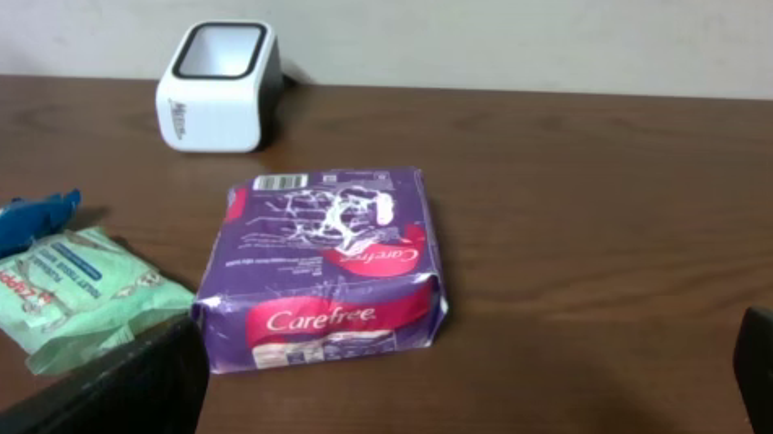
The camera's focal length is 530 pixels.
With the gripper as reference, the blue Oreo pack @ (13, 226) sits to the left.
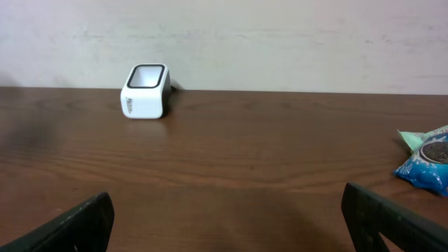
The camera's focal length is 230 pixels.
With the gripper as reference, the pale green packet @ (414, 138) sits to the right.
